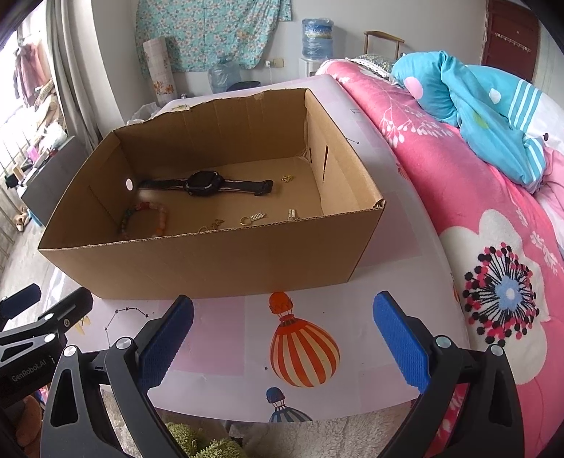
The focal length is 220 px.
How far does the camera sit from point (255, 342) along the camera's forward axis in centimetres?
18.1

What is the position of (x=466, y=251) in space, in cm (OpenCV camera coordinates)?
(22.8, 2.6, 20.6)

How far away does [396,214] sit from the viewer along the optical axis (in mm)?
253

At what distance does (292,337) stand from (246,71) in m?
2.087

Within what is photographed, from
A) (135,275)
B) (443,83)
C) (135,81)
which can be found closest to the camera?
(135,275)

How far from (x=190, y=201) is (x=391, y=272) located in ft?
0.879

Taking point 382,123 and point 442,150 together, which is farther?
point 382,123

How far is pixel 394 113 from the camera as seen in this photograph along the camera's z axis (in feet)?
1.292

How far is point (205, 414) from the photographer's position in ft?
0.449

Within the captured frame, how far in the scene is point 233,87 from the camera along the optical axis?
1.484 metres

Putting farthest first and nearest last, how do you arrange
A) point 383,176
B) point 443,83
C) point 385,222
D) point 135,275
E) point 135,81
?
point 135,81 > point 443,83 > point 383,176 > point 385,222 > point 135,275

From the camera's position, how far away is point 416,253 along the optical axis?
220 mm

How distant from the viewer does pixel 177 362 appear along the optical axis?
16.7 cm

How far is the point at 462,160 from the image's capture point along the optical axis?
0.289 meters

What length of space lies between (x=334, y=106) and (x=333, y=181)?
0.328 m

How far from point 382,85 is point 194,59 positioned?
176.4cm

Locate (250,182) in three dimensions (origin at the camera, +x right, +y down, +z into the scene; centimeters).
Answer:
(-4.3, -6.3, 29.6)

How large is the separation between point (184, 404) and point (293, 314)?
138 mm

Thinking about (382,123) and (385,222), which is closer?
(385,222)

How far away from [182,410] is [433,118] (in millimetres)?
693

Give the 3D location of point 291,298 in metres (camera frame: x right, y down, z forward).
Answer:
(0.009, 0.066, 0.206)

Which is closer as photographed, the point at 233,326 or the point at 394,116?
the point at 233,326

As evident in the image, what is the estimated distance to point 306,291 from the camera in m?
0.210
